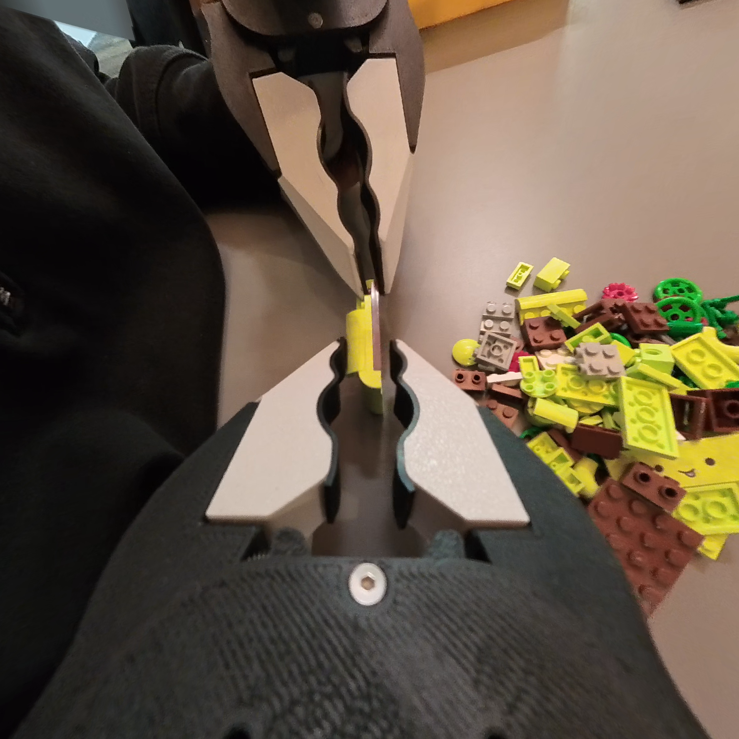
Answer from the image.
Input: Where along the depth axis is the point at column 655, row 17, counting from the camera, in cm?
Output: 25 cm.
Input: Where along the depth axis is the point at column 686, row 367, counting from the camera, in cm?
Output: 13 cm.
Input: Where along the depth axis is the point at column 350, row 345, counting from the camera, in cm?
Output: 14 cm.
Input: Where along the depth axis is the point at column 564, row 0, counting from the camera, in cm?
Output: 29 cm.
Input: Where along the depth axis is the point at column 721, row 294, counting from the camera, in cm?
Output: 15 cm.
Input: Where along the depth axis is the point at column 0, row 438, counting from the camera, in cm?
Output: 12 cm.
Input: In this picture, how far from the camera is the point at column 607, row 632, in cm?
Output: 5 cm.
